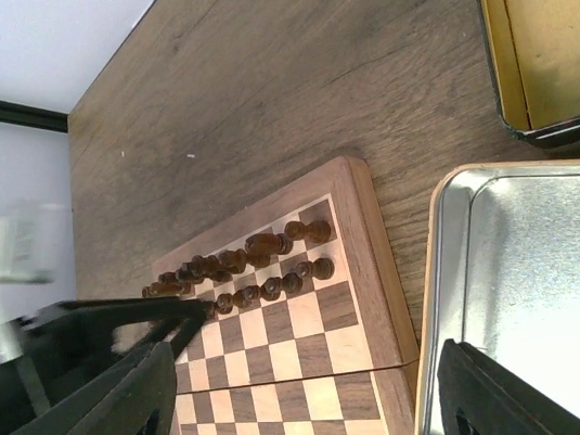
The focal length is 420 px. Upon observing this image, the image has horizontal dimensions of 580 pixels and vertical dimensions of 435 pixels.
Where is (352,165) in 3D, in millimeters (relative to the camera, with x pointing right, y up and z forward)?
(44, 36, 294)

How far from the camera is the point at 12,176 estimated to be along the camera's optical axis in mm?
762

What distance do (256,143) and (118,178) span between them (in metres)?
0.308

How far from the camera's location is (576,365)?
0.208 metres

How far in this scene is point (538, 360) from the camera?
0.220 m

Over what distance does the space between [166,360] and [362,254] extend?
199mm

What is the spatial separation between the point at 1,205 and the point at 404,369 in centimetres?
75.4

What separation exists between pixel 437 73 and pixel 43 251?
10.00 inches

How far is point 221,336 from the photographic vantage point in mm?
381

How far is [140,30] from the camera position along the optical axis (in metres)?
0.592

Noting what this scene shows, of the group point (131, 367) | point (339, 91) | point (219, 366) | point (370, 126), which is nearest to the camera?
point (131, 367)

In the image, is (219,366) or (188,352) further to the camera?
(188,352)

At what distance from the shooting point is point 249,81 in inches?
16.17

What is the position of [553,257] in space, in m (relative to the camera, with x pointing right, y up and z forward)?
(0.139, -0.021, 0.218)

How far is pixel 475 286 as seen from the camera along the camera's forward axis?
24.7cm

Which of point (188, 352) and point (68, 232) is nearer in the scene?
point (188, 352)

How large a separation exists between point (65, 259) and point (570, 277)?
2.590ft

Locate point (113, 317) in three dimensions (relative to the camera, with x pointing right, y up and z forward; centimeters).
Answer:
(-9.3, -5.2, 22.3)

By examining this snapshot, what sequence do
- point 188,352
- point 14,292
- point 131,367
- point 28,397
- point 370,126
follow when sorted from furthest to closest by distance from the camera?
point 14,292 → point 188,352 → point 370,126 → point 28,397 → point 131,367

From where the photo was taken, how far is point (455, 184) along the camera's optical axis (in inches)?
8.38

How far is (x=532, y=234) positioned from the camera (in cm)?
22.5

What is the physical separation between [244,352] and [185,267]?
3.53 inches

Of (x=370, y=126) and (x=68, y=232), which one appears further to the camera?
(x=68, y=232)
